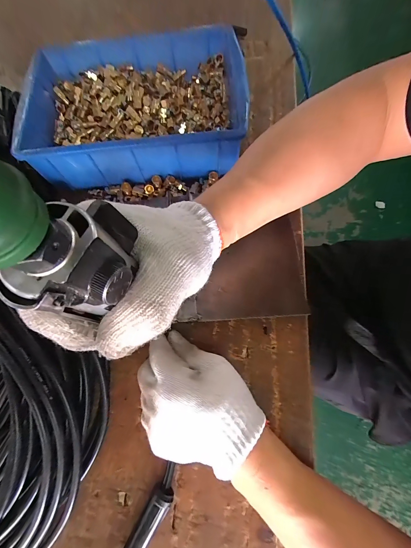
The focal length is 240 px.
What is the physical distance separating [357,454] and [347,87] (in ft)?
3.649

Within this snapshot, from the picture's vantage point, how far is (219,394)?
0.213 meters

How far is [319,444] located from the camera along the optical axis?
34.86 inches

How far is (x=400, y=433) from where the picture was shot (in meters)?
0.355

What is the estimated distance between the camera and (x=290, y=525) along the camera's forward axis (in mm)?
198

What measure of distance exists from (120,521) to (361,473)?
98.1 centimetres

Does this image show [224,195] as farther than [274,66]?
No

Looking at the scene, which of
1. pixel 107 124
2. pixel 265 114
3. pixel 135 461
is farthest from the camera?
pixel 265 114

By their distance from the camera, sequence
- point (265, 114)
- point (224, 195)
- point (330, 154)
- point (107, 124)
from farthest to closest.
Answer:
point (265, 114) > point (107, 124) > point (330, 154) > point (224, 195)

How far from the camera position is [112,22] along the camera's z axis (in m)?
0.485

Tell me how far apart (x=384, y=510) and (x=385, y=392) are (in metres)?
0.848

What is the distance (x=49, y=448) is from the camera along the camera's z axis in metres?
0.226

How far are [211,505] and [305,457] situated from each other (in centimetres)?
10.8

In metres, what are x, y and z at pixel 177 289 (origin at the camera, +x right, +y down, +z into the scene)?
(-0.014, 0.008, 0.126)

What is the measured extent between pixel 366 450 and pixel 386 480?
10.5 centimetres

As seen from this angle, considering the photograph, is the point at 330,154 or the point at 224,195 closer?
the point at 224,195

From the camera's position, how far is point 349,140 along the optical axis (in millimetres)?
224

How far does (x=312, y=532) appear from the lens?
7.46 inches

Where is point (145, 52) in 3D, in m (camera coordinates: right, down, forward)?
(-0.090, -0.329, 0.358)

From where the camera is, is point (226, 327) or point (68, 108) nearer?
point (226, 327)

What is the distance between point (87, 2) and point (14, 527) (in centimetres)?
88.3

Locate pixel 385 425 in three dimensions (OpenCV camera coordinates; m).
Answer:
(0.265, 0.223, 0.360)

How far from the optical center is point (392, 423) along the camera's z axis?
0.356 meters
